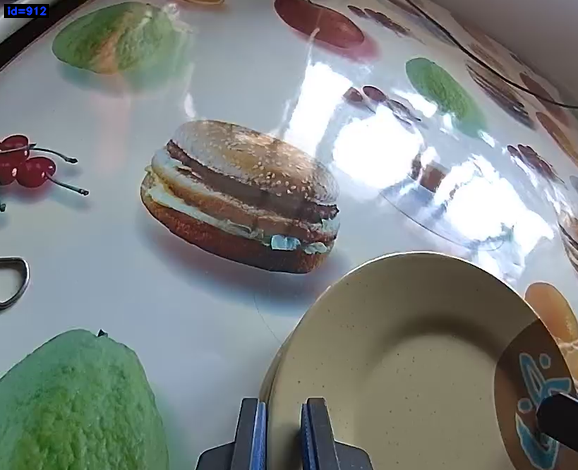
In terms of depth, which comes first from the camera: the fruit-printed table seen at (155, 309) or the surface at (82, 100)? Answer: The fruit-printed table seen at (155, 309)
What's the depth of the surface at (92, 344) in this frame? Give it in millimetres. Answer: 139 mm
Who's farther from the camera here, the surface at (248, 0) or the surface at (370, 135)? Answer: The surface at (248, 0)
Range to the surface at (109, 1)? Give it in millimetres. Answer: 260 mm
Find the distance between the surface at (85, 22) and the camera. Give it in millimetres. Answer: 237 mm
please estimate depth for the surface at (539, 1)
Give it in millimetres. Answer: 520 mm
